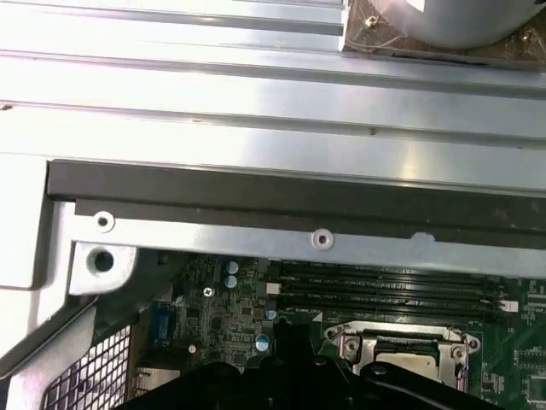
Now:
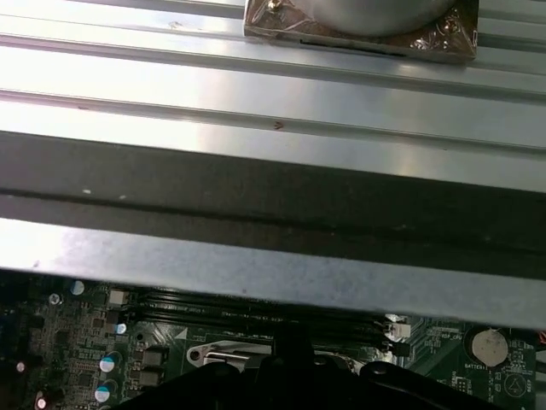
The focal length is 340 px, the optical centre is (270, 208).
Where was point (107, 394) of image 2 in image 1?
hidden
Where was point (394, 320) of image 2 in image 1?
[501, 297]
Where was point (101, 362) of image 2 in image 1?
[257, 343]
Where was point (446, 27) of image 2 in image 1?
[525, 38]
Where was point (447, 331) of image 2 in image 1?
[540, 306]
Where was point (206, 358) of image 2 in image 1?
[342, 336]
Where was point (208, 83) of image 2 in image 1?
[311, 95]
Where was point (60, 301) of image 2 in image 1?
[212, 294]
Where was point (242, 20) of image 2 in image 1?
[341, 36]
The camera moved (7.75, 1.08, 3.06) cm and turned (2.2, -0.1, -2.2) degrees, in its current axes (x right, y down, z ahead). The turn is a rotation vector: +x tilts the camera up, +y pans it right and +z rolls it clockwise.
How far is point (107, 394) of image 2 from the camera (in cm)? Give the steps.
In image 1: hidden, so can't triangulate
Depth ~ 17.5 cm
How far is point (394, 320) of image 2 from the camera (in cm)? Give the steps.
In image 1: (501, 297)
Lens distortion: small
Without the rotation = (501, 297) rotated by (-2.2, 0.1, 2.2) degrees = (501, 320)
Shift in x = 501 - 394 = 107 px
Pixels from centre = 501 - 270 = 231 px
Depth = (focal length * move right - pixels from centre * move ahead) / shift = (340 * 7.75 - 231 * 3.06) / 107 = (2635 - 706.86) / 107 = 1928.14 / 107 = 18.0 cm
